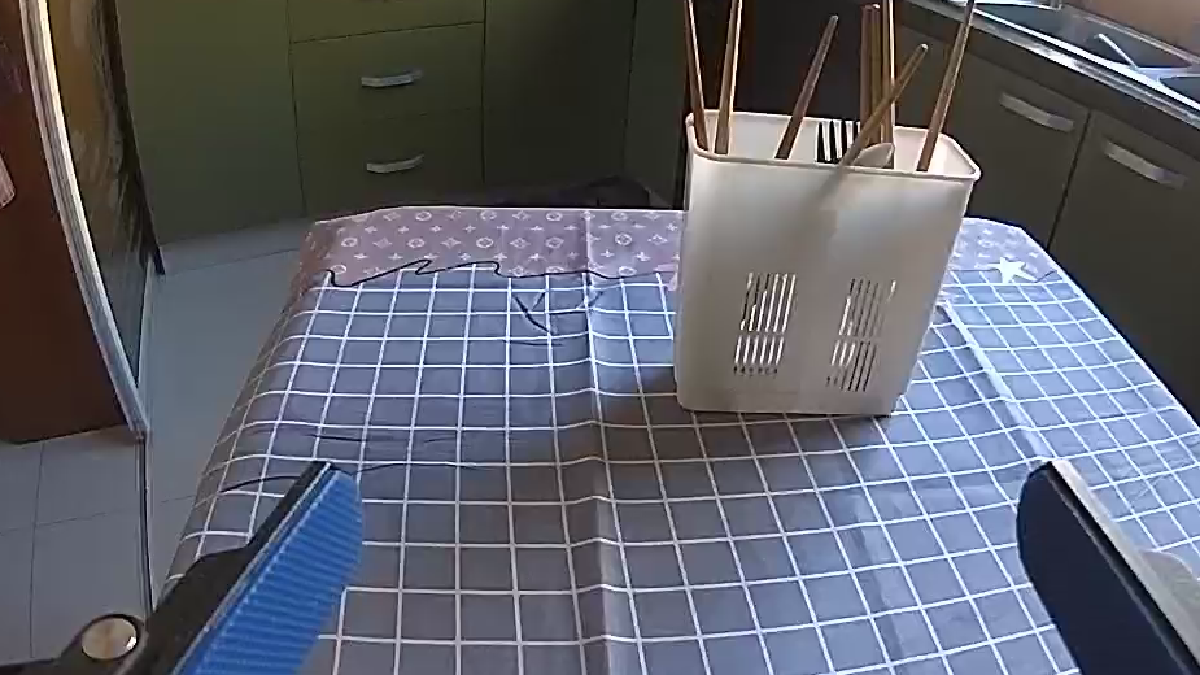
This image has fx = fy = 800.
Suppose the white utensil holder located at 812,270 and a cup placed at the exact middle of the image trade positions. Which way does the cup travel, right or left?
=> right
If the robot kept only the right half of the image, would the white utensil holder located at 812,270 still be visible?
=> yes
